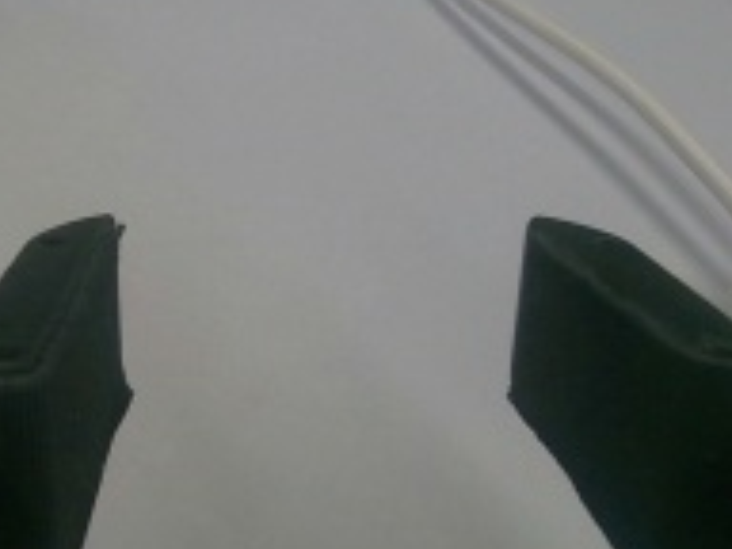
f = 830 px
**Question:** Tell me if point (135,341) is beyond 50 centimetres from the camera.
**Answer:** No.

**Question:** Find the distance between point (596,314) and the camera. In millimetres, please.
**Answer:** About 88 millimetres.

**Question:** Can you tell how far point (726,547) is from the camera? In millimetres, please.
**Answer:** About 81 millimetres.

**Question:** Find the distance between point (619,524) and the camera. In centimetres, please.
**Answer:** About 8.7 centimetres.

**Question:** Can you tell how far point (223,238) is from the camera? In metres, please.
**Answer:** About 0.245 metres.

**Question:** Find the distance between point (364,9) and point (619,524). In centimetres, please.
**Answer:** About 29.0 centimetres.

